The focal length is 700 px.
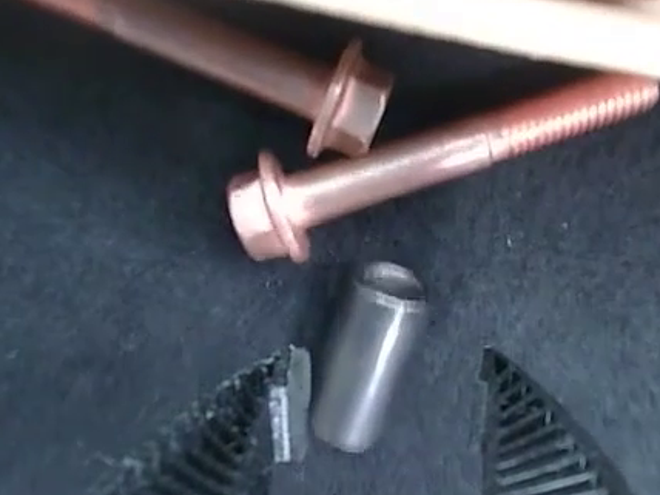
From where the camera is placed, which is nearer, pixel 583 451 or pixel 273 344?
pixel 583 451

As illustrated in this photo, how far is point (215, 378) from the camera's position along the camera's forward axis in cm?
15.5

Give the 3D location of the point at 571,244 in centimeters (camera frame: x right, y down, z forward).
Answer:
(4.8, -0.1, 14.1)

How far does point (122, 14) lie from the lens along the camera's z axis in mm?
123

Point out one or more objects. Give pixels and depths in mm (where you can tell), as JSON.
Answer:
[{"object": "box wall", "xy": [463, 14]}, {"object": "short grey sleeve", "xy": [369, 355], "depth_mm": 144}]

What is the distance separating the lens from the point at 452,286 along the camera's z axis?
145 millimetres

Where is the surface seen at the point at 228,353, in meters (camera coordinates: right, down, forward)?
(-0.022, 0.023, 0.152)

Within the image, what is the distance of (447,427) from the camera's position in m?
0.16

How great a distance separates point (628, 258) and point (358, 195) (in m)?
0.06

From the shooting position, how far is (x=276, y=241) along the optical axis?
0.13 meters

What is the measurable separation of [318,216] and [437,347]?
4.1cm

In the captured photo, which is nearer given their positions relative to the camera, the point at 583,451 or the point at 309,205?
the point at 583,451

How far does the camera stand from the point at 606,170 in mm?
135

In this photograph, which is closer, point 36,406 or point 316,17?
point 316,17

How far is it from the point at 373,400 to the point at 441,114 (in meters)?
0.06

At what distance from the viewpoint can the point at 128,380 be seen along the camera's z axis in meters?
0.15

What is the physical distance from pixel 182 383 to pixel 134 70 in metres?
0.07

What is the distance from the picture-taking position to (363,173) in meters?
0.13
